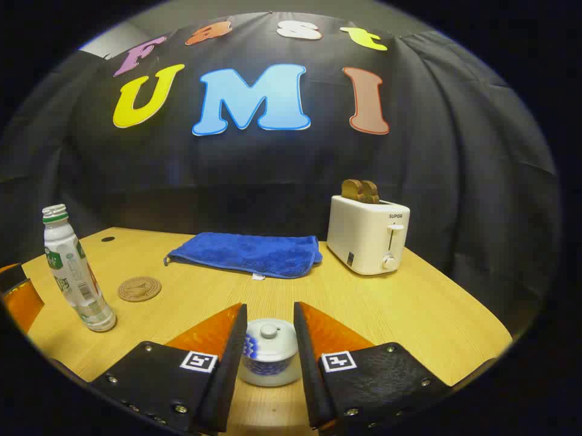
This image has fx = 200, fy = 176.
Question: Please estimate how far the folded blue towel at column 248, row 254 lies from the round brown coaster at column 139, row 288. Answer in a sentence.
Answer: The actual distance between the folded blue towel at column 248, row 254 and the round brown coaster at column 139, row 288 is close to 0.265 meters.

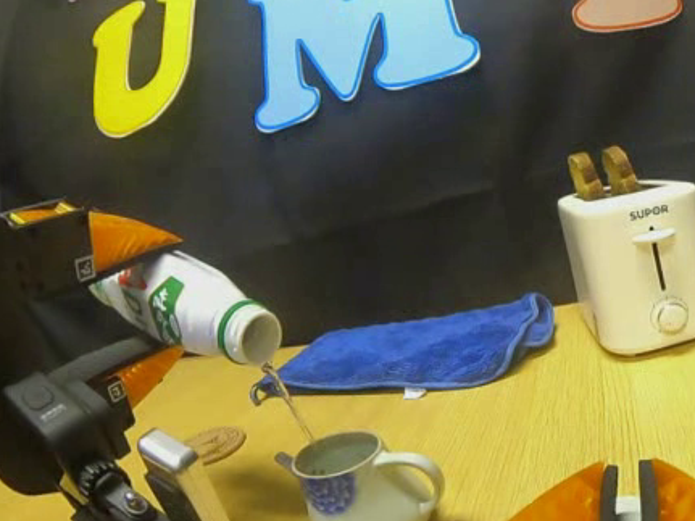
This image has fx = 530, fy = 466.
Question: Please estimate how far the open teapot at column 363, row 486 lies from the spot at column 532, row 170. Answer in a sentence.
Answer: The actual distance between the open teapot at column 363, row 486 and the spot at column 532, row 170 is close to 0.564 meters.

